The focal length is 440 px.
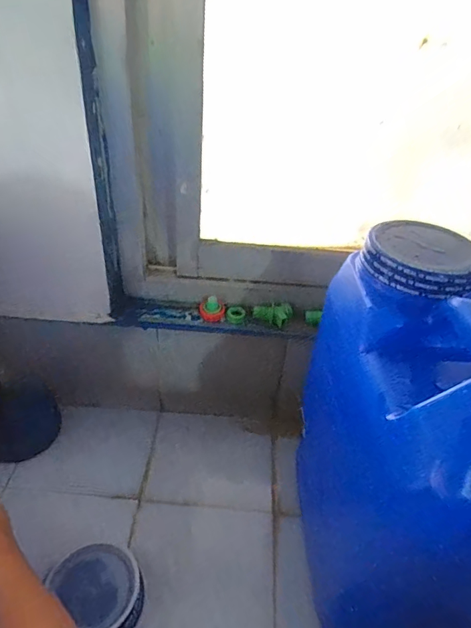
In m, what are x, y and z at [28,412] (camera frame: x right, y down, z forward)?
(-0.328, 0.156, 0.694)

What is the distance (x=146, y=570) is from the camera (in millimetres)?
573

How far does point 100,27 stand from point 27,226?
0.874 ft

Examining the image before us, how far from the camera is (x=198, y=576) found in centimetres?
57.4

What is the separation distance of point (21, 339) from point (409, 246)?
572 millimetres

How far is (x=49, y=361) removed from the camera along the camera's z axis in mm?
705

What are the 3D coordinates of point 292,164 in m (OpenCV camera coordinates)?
(0.087, -0.228, 0.670)

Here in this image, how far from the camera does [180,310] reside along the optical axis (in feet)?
2.273

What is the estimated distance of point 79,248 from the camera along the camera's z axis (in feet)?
2.017

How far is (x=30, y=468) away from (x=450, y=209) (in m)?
0.729

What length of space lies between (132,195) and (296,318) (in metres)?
0.305

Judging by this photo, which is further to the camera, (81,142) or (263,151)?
(263,151)

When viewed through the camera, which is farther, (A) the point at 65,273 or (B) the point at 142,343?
(B) the point at 142,343

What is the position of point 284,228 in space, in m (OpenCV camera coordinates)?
(0.081, -0.142, 0.731)

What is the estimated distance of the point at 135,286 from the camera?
0.674 metres

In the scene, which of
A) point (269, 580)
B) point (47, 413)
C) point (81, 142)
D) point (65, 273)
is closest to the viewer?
point (81, 142)

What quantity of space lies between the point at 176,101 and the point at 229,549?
585 millimetres

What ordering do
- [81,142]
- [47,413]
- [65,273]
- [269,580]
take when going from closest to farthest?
[81,142] < [269,580] < [65,273] < [47,413]

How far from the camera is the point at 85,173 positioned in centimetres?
53.8

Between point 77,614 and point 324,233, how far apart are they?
0.611 meters

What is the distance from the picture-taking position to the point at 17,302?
658mm

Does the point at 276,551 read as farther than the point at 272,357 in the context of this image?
No

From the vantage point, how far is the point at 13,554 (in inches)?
17.87
